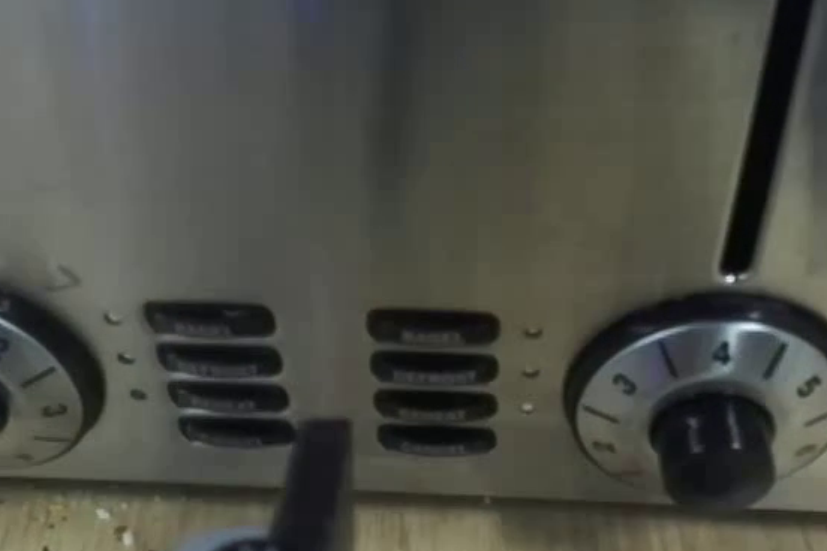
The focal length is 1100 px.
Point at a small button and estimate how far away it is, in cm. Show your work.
Position in the image: (435, 367)
Opposite edges: (372, 367), (496, 371)
Span in the image = sqrt((496 - 372)**2 + (371 - 367)**2) = 124 px
True span ~ 2.3 cm
Distance from the camera = focal length * true span / span in the image = 1100 * 2.3 / 124 = 20.4 cm
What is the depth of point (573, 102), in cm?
15.8
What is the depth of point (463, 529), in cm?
23.8
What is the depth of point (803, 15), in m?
0.145
